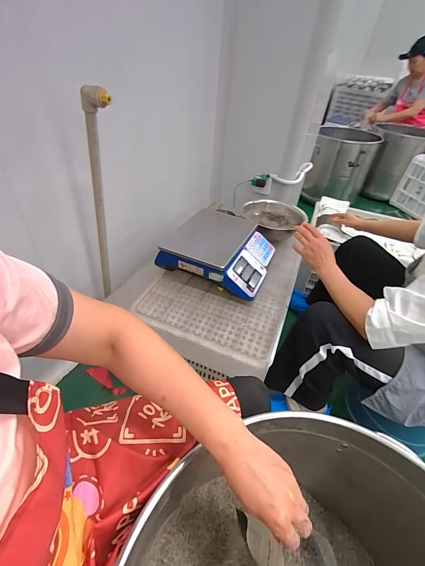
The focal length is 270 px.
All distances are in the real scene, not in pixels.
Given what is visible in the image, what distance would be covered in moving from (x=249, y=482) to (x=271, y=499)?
0.026 metres

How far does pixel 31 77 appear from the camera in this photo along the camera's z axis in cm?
58.7

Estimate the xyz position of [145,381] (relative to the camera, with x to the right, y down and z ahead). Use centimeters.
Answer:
(-8.3, 12.2, 33.7)

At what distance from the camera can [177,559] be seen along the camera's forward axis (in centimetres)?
44.9

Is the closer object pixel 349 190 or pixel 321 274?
pixel 321 274

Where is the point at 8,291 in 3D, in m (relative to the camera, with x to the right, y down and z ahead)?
(-0.179, 0.008, 0.239)

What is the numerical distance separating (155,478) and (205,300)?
484 mm

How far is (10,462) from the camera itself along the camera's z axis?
19.8 cm

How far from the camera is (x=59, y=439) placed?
236 millimetres

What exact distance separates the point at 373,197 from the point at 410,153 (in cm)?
33.5

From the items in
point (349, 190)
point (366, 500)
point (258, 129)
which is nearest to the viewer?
point (366, 500)

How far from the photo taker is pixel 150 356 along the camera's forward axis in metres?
0.350

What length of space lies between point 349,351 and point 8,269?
2.121ft

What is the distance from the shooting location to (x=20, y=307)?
24.6 centimetres

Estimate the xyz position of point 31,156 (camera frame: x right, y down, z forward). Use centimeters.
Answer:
(-47.6, -33.2, 71.4)

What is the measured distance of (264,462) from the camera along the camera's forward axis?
308 millimetres

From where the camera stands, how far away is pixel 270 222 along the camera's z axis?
1118 millimetres

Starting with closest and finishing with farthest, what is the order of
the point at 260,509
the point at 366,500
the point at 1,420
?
the point at 1,420, the point at 260,509, the point at 366,500

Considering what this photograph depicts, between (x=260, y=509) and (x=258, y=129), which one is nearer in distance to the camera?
(x=260, y=509)

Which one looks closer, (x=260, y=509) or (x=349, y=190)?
(x=260, y=509)

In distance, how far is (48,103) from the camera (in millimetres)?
619

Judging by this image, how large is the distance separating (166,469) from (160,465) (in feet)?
0.046

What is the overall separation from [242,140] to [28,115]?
788 mm
